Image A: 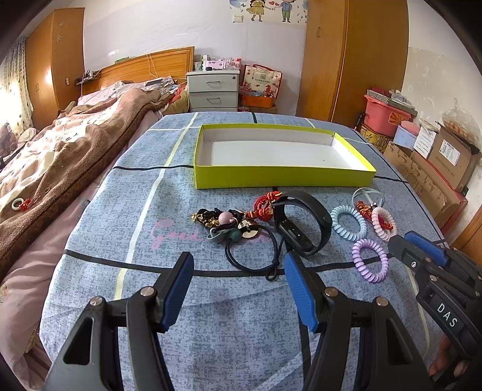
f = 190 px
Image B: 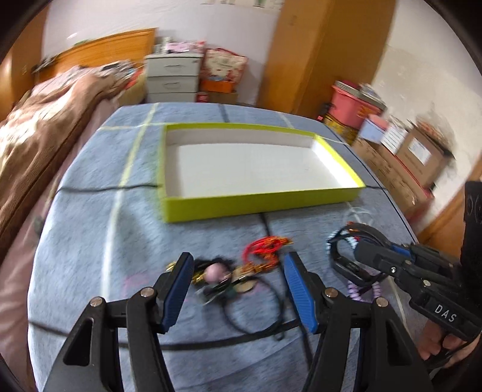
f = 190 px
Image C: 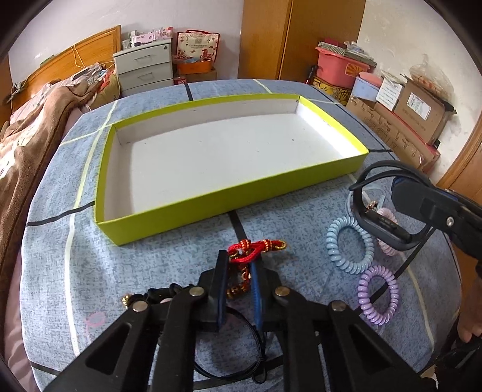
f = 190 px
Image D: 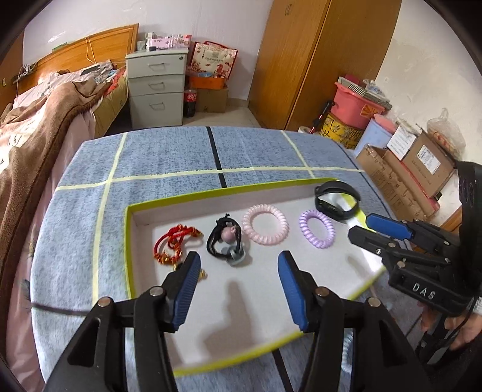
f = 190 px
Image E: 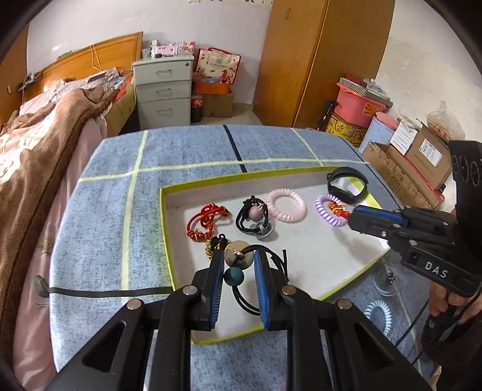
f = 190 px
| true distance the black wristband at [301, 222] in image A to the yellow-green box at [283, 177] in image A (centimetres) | 6.4 |
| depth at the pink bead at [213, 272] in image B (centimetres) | 13.3 |
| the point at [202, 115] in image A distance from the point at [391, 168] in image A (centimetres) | 49.6 |
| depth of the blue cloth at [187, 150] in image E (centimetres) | 27.6 |
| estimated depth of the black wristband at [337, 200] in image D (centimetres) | 25.2 |
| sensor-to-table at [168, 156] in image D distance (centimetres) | 25.2 |
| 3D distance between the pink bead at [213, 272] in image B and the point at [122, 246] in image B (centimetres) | 8.6 |
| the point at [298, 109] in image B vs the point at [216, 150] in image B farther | point at [298, 109] in image B |
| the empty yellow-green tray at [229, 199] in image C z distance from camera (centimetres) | 13.2 |
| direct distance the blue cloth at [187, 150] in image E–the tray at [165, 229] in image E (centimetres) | 16.5 |
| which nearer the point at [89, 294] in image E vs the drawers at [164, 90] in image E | point at [89, 294] in image E |
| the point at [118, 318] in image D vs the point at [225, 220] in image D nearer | point at [118, 318] in image D |
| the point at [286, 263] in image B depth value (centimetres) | 11.3 |
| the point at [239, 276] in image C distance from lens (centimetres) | 12.0 |
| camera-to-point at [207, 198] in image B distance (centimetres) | 15.4 |
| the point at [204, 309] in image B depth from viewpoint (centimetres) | 12.5 |
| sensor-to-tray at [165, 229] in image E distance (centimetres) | 15.3 |
